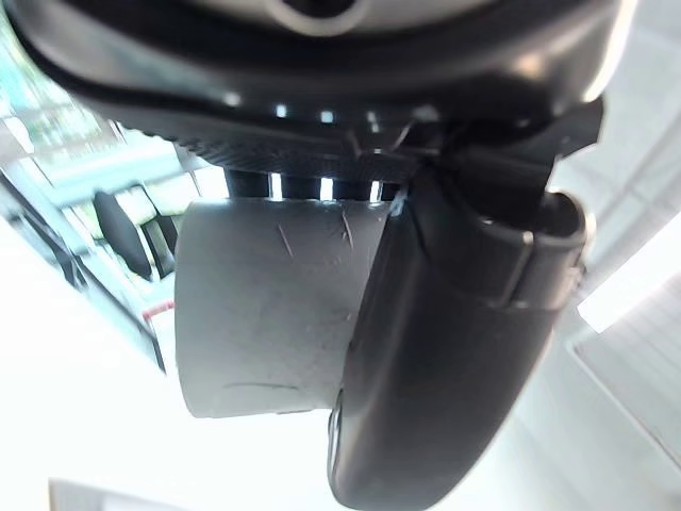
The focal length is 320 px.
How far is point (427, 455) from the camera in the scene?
0.221 feet

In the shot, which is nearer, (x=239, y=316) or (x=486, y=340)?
(x=486, y=340)

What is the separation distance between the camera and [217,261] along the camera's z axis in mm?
81

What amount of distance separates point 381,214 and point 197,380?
0.216 feet

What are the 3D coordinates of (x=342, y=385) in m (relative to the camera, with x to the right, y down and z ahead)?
(-0.003, 0.030, 0.082)

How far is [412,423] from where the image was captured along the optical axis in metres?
0.063

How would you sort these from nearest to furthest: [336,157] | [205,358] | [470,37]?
[470,37]
[336,157]
[205,358]

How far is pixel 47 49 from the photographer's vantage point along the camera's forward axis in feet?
0.143

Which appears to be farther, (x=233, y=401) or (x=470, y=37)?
(x=233, y=401)

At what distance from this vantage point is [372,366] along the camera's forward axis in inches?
2.50

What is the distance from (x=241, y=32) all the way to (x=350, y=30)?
0.014 meters

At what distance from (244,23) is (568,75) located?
0.143 feet

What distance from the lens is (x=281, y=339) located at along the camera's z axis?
0.081 m

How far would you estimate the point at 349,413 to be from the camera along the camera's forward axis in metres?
0.072

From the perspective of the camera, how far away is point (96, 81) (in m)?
0.048

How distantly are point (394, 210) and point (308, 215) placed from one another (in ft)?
0.110

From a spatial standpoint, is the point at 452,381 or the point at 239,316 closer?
the point at 452,381

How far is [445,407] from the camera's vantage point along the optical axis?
0.061m

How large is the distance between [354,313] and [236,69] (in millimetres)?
57

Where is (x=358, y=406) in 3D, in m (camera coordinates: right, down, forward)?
(0.001, 0.029, 0.068)

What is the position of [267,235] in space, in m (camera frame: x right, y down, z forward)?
(-0.023, -0.008, 0.084)

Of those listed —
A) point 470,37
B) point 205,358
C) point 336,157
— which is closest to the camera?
point 470,37

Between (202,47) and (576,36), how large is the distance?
0.157ft
